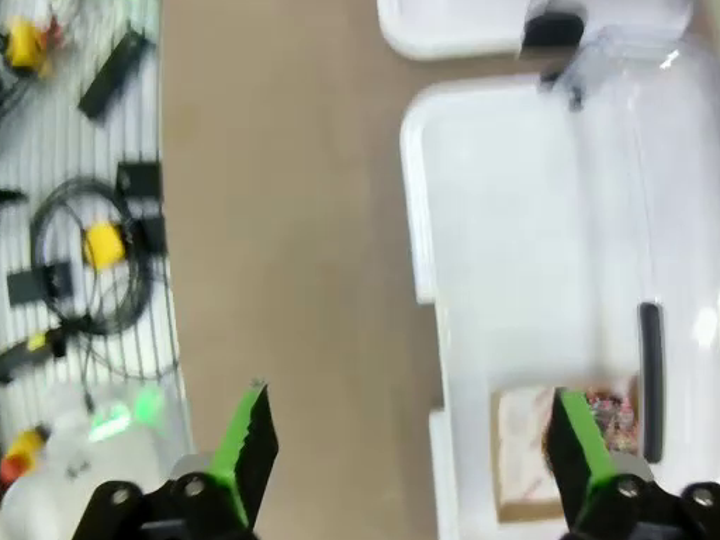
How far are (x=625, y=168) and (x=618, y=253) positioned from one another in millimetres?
80

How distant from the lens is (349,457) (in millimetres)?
477

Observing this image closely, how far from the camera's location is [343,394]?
1.565 feet

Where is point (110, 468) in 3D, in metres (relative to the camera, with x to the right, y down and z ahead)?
(-0.320, 0.251, 0.561)

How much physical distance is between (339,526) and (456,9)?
0.525 meters

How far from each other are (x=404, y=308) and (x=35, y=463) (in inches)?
26.39

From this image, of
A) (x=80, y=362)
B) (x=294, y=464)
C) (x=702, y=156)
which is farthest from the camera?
(x=80, y=362)

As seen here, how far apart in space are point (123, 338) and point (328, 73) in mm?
478

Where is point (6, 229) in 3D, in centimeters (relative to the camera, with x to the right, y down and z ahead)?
(-60.5, -6.9, 72.1)

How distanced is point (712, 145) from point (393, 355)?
1.228ft

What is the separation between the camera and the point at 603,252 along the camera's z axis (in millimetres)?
424

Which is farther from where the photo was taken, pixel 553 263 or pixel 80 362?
pixel 80 362

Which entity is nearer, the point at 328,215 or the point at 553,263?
the point at 553,263

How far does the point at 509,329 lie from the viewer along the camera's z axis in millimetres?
440

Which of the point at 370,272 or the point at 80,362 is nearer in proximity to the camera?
the point at 370,272

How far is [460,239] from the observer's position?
44.5cm

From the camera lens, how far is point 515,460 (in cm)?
43.8

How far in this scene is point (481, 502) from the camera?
442 millimetres

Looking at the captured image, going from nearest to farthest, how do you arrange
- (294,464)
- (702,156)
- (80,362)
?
(702,156) → (294,464) → (80,362)

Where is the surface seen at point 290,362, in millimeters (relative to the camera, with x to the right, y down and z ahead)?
(-68, 89, 486)

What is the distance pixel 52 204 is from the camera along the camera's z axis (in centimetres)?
67.2

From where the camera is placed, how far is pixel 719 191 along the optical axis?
39.9 centimetres

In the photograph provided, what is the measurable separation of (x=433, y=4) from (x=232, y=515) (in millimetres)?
467
